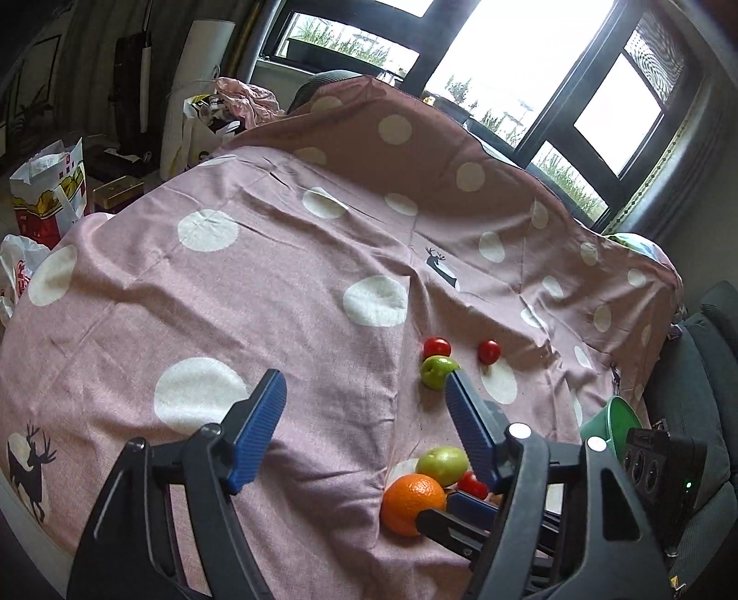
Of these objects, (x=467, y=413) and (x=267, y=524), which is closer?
(x=467, y=413)

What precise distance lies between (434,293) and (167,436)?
29.0cm

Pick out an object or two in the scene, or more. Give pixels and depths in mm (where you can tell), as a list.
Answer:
- orange [413,503]: 138 mm
- dark sofa [706,369]
- raised cloth-covered hump [392,139]: 505 mm
- green bowl [611,423]

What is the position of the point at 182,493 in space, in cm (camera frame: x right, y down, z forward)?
(-10.9, 11.1, 10.9)

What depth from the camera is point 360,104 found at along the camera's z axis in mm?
472

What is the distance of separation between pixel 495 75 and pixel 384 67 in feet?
1.603

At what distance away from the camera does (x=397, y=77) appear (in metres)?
0.905

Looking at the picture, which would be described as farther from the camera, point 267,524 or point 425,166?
point 425,166

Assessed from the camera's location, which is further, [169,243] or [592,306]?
[592,306]

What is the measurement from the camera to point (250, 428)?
0.078 m

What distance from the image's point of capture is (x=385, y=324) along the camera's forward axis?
0.247m

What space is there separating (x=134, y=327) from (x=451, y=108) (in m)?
1.349

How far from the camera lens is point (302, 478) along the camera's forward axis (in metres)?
0.141

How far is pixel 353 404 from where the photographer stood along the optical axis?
7.57 inches

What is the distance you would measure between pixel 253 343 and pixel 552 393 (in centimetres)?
35.3

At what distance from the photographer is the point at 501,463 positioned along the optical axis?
6.5 cm

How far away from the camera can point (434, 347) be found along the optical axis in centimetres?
27.4

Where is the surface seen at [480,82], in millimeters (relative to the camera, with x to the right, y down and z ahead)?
(488, -969, 897)
